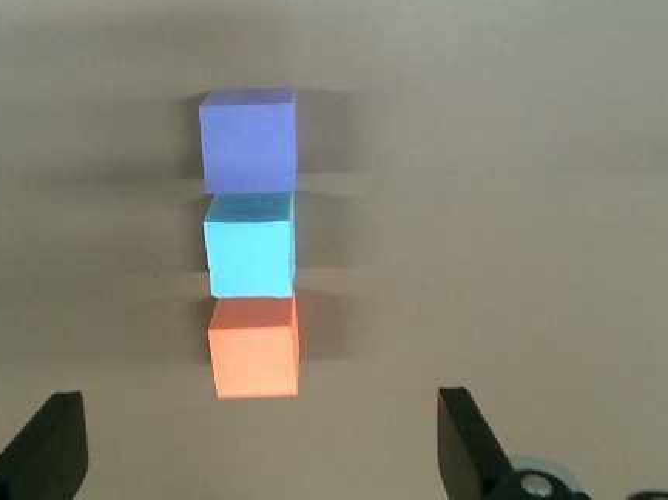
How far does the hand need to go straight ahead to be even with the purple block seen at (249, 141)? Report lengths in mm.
around 227 mm
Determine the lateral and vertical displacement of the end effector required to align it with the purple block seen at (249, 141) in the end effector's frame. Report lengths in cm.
left: 2.1 cm, up: 6.0 cm
